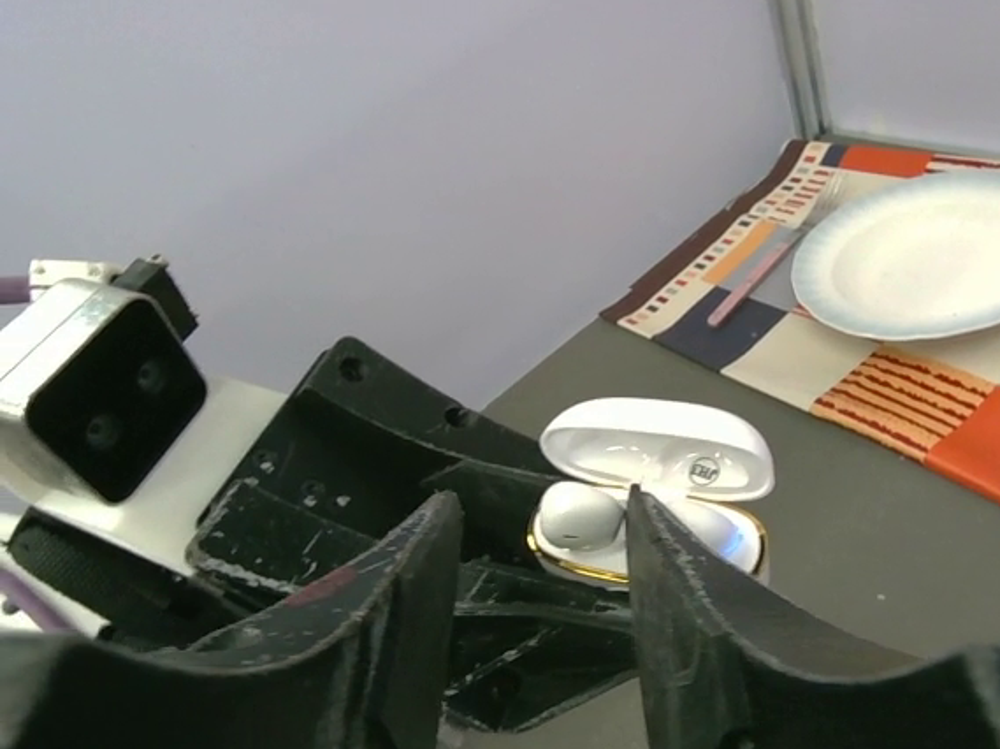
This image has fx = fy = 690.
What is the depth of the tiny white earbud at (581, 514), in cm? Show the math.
Real span ≈ 1.5 cm
Edges: (581, 484), (581, 549)
Span in pixels = 549 − 484 = 65 px
Distance = focal length × real span ÷ span in pixels = 690 × 1.5 ÷ 65 = 15.9 cm
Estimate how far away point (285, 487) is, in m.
0.182
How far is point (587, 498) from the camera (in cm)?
15.6
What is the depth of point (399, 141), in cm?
59.2
